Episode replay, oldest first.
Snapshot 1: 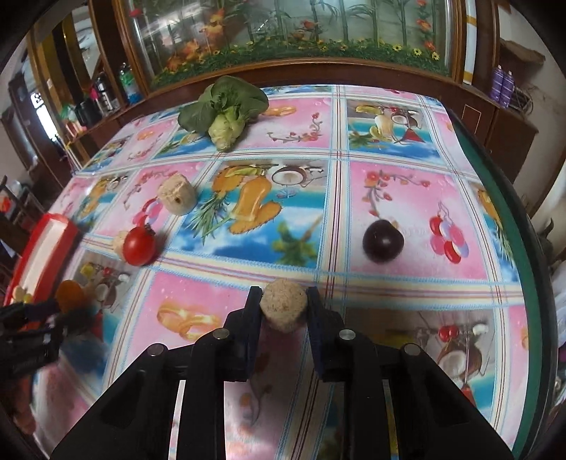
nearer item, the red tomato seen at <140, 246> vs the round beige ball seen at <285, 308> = the round beige ball
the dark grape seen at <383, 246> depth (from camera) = 124 millimeters
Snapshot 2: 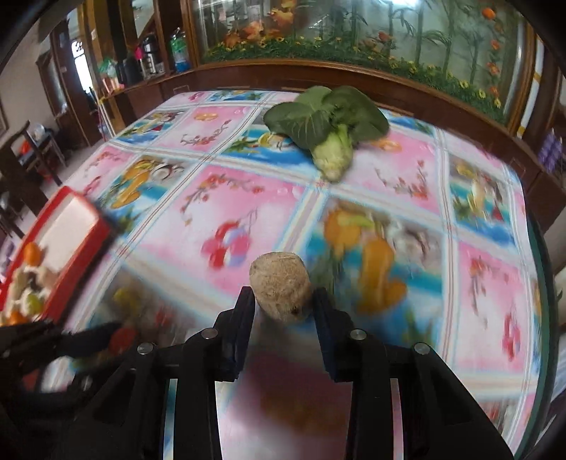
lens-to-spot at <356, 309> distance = 135 millimeters
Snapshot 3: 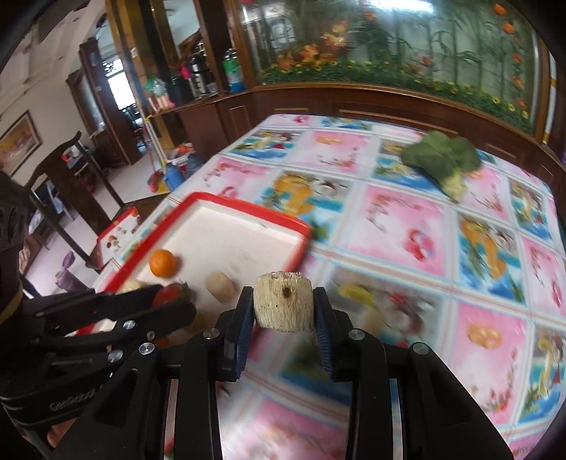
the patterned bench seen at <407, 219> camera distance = 241 millimeters
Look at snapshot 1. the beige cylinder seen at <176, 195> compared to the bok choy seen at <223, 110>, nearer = the beige cylinder
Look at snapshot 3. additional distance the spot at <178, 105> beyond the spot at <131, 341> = 1202 millimeters
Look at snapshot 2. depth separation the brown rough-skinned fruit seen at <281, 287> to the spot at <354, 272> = 47 millimeters
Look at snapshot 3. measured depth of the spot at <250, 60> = 997 millimeters
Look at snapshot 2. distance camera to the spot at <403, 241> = 165 millimeters
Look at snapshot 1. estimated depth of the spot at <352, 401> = 43 millimeters
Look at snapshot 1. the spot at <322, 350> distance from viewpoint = 68 millimeters
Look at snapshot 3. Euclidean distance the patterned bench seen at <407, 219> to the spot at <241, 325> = 243 millimeters
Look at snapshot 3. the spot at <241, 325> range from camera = 83 millimeters
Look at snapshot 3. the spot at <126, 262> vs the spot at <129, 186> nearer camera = the spot at <126, 262>
